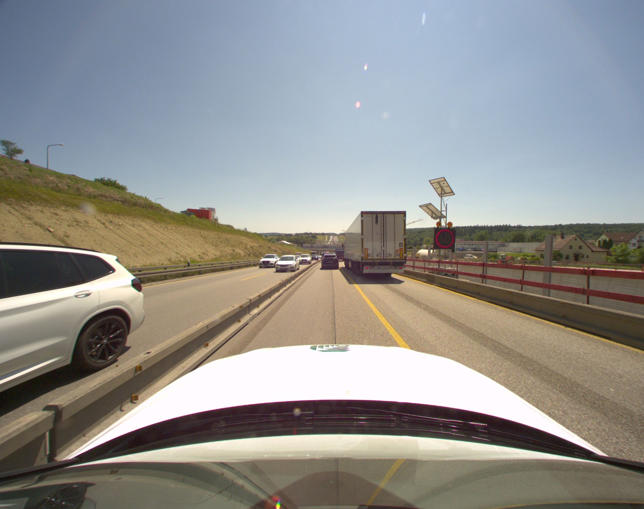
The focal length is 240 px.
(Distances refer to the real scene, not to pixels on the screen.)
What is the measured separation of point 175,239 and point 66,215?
33.7ft

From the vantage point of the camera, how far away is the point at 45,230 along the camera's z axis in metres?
15.6

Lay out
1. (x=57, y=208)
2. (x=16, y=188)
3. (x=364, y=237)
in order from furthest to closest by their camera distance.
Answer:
(x=57, y=208), (x=16, y=188), (x=364, y=237)

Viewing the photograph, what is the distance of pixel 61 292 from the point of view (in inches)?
114

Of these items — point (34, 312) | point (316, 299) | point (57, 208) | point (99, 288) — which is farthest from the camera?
point (57, 208)

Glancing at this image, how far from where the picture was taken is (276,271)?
23.0 metres

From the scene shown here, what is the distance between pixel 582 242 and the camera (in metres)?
66.6

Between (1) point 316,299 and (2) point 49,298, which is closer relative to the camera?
(2) point 49,298

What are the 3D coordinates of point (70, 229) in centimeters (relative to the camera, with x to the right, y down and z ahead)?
(-1746, -173, 1715)

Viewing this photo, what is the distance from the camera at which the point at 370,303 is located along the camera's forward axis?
7.43 m

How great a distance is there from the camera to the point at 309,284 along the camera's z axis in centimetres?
1238

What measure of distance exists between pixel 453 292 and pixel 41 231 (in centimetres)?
2322

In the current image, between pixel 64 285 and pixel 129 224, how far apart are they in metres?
26.6

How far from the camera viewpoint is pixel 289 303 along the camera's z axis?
7545mm

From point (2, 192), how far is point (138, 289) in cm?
2152

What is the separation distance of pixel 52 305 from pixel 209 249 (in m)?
33.1

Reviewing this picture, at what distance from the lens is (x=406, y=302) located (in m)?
7.45

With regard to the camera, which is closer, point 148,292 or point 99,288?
point 99,288

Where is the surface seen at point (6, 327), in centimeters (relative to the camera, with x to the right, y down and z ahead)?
(-298, 68, 234)

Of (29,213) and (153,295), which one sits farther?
(29,213)

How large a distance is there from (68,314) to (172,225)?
34.5 metres

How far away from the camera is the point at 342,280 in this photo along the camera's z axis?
14257 millimetres

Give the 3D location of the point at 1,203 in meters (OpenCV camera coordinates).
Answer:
(-19.53, -3.04, 15.10)
